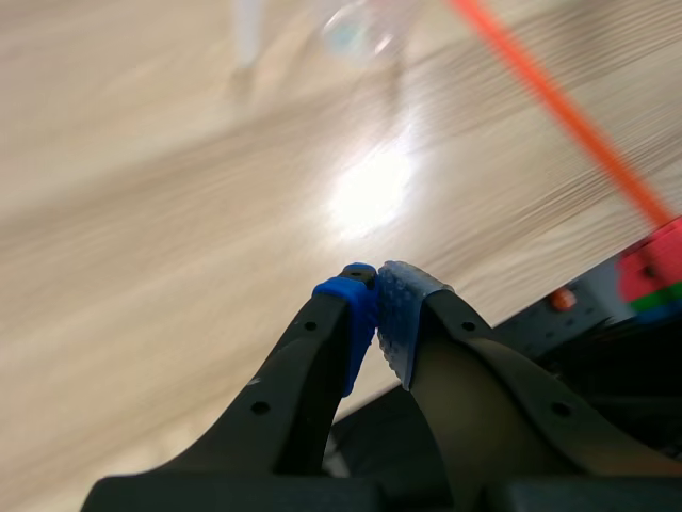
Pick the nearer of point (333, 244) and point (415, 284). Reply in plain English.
Looking at point (333, 244) and point (415, 284), what sits nearer the lens is point (415, 284).
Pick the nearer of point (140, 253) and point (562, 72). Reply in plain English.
Looking at point (140, 253) and point (562, 72), what sits nearer the lens is point (140, 253).
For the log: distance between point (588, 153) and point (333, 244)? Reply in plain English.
Point (588, 153) and point (333, 244) are 19.9 centimetres apart.
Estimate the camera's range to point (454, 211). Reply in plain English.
In camera coordinates, point (454, 211) has a depth of 27.6 centimetres.
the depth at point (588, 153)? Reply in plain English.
Point (588, 153) appears at a camera distance of 30.0 centimetres.
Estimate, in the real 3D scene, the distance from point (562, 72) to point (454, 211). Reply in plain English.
Straight-line distance, point (562, 72) to point (454, 211): 16.3 centimetres.
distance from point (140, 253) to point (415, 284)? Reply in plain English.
The vector from point (140, 253) to point (415, 284) has a length of 20.4 centimetres.
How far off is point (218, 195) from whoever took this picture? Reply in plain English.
From the viewpoint of this photo, point (218, 195) is 27.0 centimetres away.
